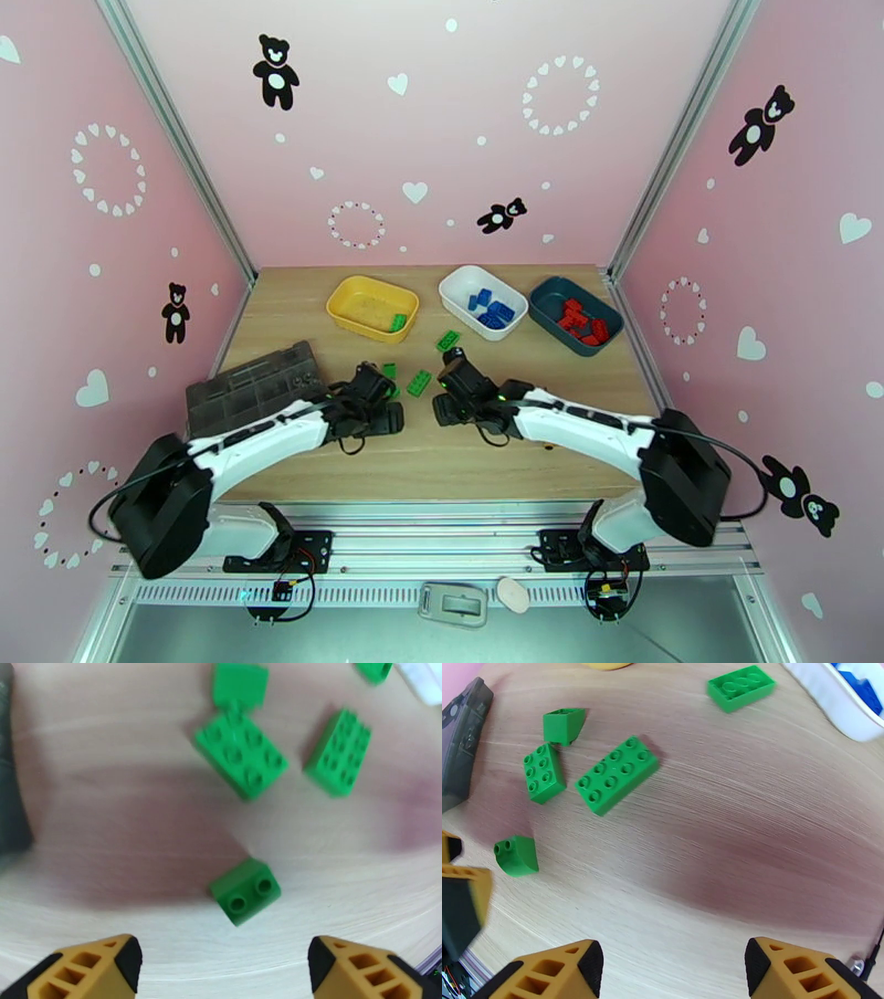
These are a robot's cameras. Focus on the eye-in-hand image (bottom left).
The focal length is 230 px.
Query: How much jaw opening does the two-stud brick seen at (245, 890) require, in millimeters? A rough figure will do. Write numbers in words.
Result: thirty millimetres
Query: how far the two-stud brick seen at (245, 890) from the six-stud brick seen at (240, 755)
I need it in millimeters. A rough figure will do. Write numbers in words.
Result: sixty-nine millimetres
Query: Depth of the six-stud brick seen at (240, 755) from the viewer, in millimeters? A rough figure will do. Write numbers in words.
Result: one hundred sixteen millimetres
